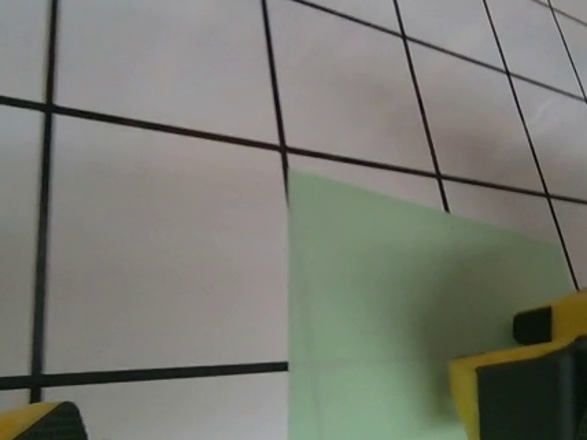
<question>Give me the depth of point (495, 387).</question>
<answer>Approx. 0.195 m.</answer>
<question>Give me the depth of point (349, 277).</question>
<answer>Approx. 0.244 m.</answer>
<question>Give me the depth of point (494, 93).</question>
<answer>Approx. 0.370 m.</answer>
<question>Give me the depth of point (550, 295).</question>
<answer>Approx. 0.312 m.</answer>
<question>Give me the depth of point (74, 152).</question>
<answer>Approx. 0.206 m.</answer>
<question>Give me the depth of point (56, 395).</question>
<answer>Approx. 0.171 m.</answer>
